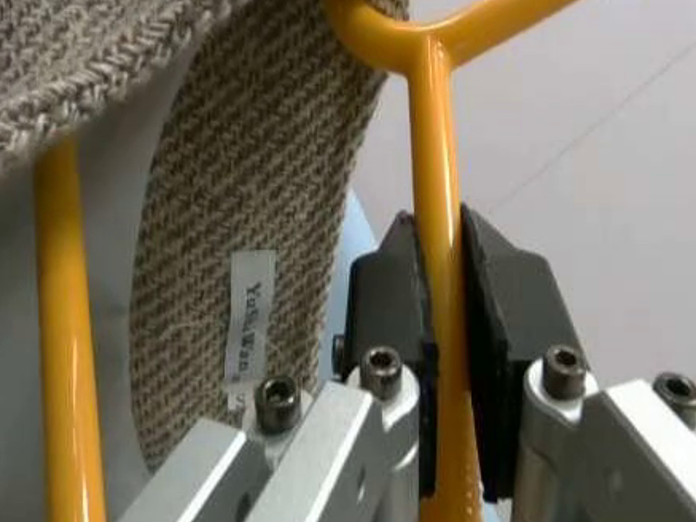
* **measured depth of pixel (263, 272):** 15.9 cm
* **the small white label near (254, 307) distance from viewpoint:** 16.3 cm
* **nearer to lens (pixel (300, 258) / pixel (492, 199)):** Pixel (300, 258)
